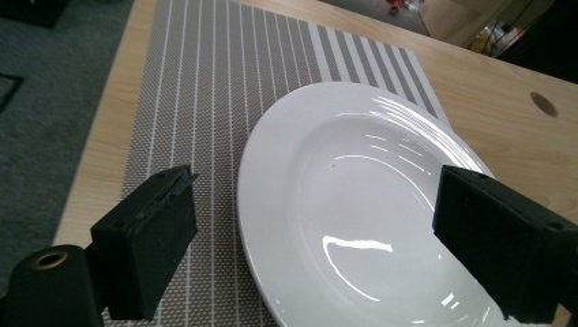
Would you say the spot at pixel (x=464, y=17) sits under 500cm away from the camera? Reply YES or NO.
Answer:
YES.
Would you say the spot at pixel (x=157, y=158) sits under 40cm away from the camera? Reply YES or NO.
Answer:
YES.
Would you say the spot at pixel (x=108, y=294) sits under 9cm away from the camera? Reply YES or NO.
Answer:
YES.
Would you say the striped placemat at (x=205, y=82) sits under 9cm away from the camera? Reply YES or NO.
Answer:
NO.
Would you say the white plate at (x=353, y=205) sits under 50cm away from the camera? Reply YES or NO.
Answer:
YES.
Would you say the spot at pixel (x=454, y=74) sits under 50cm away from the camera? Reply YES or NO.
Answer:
YES.
